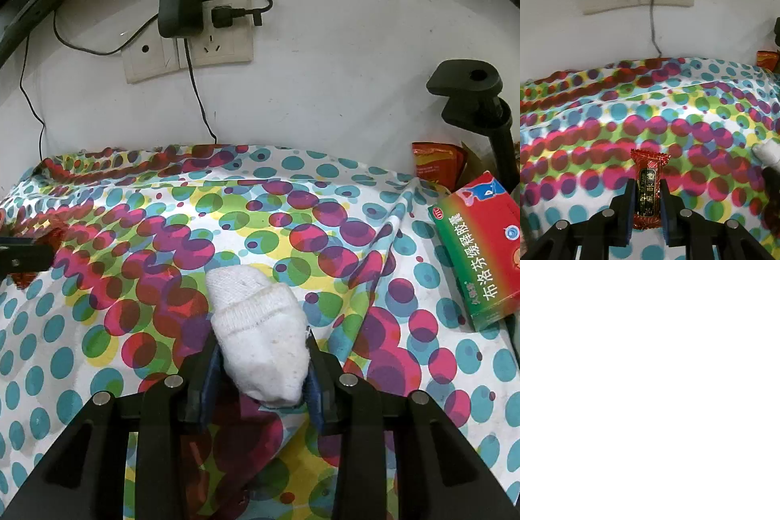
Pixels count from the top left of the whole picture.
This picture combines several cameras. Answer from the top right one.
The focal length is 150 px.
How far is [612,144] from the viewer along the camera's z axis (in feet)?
0.601

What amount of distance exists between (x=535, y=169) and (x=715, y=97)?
11.30 inches

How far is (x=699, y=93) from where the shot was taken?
0.227 metres

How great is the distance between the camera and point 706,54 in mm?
272

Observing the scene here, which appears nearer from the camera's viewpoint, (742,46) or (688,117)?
(688,117)

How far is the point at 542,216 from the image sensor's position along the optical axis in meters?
0.132

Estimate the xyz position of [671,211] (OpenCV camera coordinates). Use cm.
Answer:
(1.2, 4.4, 7.4)

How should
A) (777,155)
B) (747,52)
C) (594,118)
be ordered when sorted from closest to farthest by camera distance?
(777,155) < (594,118) < (747,52)

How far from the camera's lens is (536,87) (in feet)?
0.789

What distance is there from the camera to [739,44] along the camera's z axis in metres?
0.249

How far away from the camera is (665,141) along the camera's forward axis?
186 millimetres

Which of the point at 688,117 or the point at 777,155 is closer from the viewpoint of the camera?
the point at 777,155

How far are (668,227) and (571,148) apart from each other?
164mm

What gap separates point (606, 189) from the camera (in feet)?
0.508

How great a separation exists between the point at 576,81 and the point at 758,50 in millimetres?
402

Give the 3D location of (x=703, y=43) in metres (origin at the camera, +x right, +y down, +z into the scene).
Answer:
(0.104, -0.169, 0.250)

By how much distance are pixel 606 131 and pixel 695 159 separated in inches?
4.57
